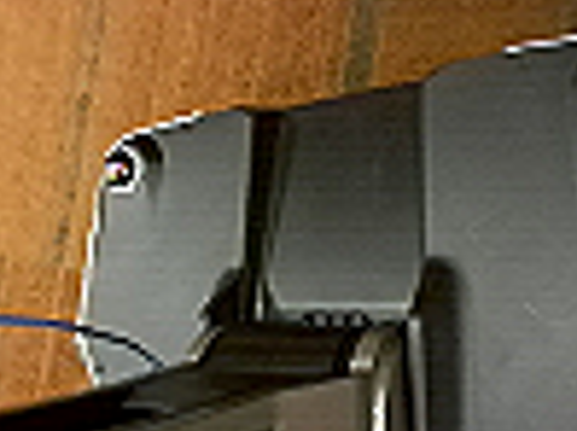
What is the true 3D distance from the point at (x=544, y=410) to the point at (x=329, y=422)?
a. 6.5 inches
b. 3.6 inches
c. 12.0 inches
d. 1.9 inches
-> a
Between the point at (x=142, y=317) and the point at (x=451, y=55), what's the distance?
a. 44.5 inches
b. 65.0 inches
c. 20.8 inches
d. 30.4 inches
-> c
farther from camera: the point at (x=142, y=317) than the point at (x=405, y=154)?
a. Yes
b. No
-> a
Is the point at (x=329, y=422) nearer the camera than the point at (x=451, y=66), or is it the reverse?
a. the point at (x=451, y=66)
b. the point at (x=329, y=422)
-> b
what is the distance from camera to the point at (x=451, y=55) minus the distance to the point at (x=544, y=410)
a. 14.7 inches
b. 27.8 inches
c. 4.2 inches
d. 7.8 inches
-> a
